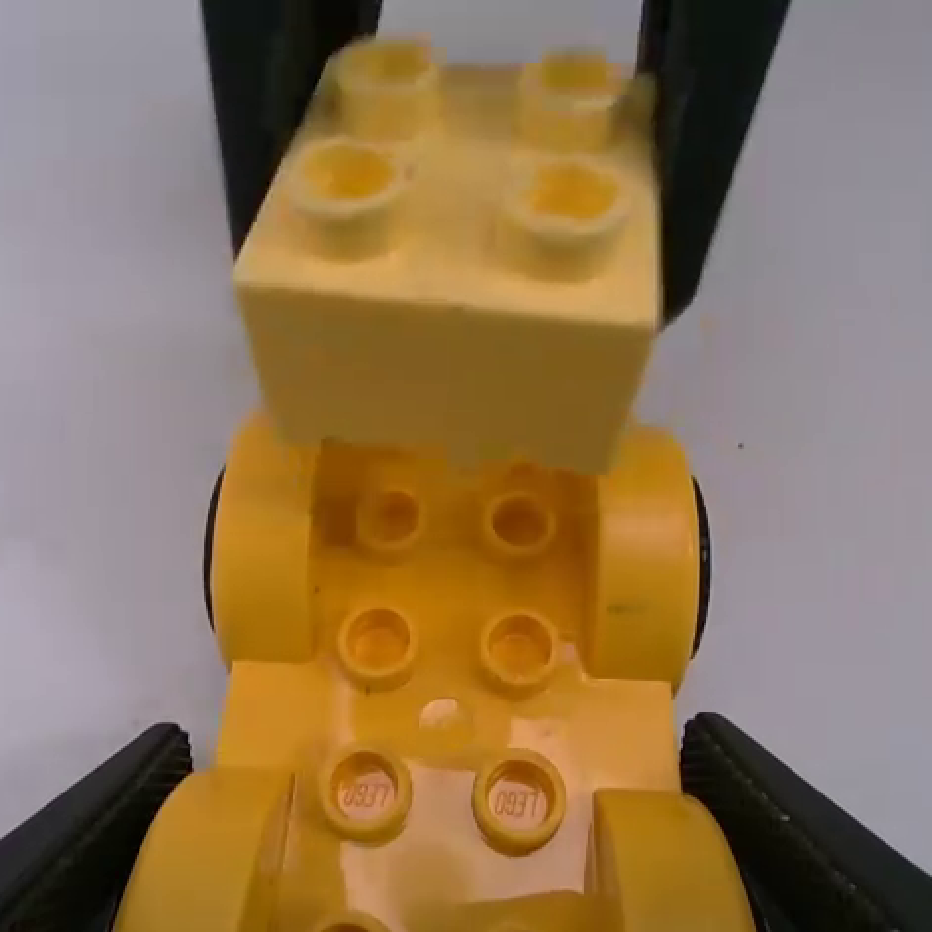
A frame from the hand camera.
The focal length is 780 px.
> how far to the yellow block located at (448, 262) from the fingertips
A: 0.12 m
B: 0.22 m
C: 0.03 m
D: 0.06 m
D
